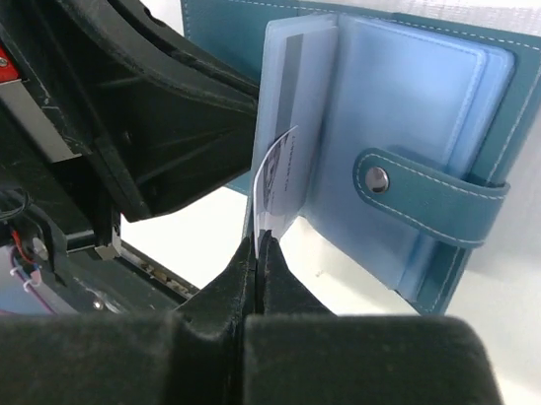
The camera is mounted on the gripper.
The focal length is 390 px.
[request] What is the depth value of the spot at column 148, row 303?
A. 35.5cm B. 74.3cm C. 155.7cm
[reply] A. 35.5cm
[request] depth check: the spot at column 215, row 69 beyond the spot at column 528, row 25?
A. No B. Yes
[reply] B. Yes
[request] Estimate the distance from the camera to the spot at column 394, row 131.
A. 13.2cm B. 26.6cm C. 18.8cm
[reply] A. 13.2cm
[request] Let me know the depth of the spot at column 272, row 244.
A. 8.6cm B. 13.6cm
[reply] B. 13.6cm
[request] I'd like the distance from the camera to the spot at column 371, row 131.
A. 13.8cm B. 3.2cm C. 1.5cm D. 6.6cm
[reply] A. 13.8cm
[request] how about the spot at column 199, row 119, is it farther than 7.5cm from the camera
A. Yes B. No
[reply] A. Yes
